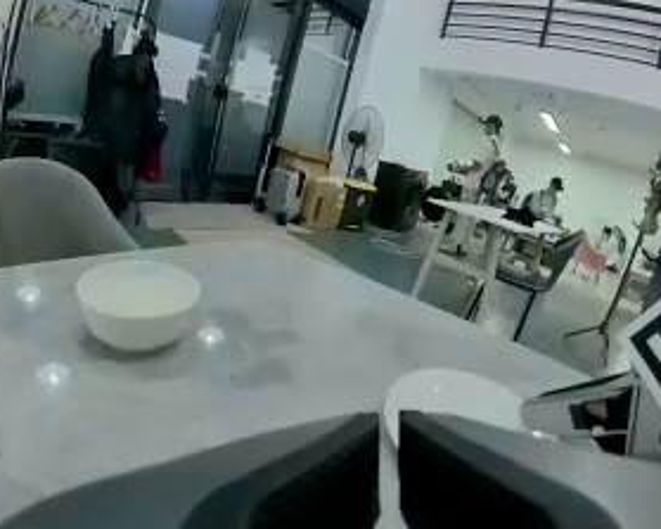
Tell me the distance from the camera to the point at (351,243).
11.3 feet.
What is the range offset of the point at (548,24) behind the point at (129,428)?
10.6 feet.
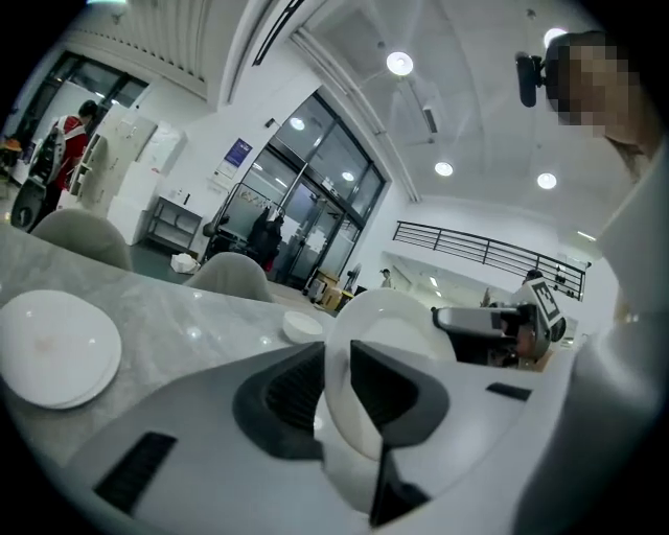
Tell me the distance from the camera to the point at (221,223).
7.3 feet.
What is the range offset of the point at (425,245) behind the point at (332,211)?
2.0 feet.
